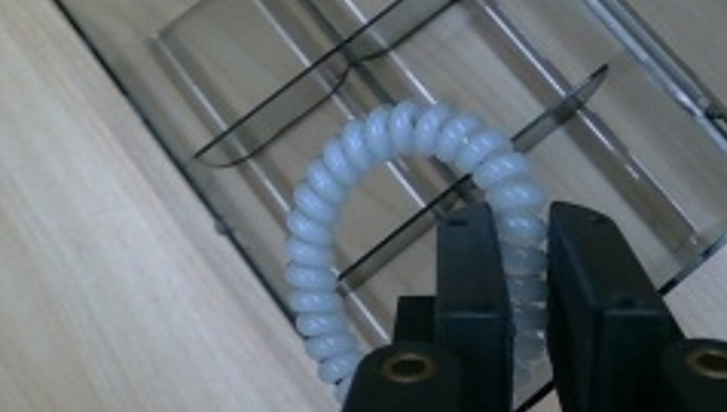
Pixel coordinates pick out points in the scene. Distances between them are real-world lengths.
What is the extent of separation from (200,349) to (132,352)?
0.075 feet

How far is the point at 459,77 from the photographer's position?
232 mm

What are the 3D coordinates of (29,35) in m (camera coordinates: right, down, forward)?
(-0.121, -0.063, 0.264)

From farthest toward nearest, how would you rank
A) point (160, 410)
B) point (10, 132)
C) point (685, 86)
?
1. point (10, 132)
2. point (160, 410)
3. point (685, 86)

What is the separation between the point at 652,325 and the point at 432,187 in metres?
0.161

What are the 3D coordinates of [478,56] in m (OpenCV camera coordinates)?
(0.041, -0.053, 0.232)

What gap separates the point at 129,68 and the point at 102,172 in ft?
0.125

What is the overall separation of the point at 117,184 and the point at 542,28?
0.523 feet

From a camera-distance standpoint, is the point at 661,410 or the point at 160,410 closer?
the point at 661,410

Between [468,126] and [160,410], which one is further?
[160,410]

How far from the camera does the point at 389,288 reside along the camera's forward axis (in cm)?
22.3

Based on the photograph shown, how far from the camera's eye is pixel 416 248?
0.734 ft

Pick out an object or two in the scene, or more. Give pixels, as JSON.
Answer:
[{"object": "white spiral hair tie", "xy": [407, 218]}]

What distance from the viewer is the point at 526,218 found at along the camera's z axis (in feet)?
0.313

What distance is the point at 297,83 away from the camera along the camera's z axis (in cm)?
21.7

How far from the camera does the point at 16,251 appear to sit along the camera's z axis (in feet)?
0.820

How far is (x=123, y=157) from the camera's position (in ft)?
0.818

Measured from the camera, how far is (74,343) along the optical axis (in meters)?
0.240
